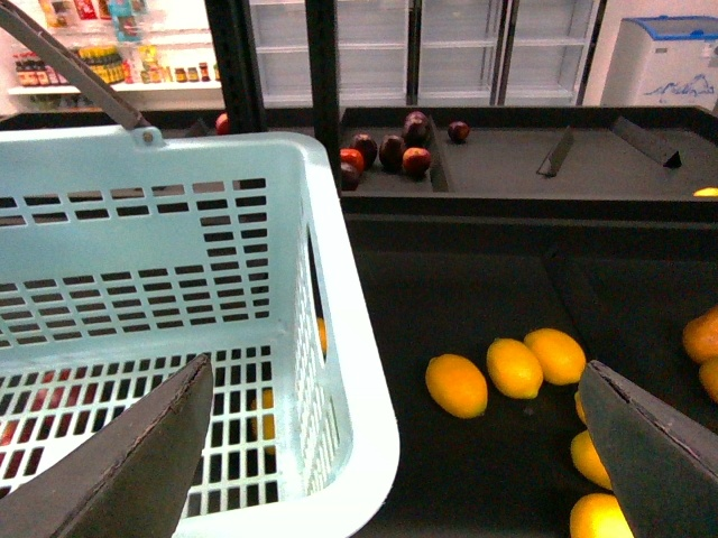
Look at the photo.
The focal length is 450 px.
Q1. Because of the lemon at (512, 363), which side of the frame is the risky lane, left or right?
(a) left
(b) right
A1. b

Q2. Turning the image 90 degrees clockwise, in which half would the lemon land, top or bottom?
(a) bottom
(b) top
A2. a

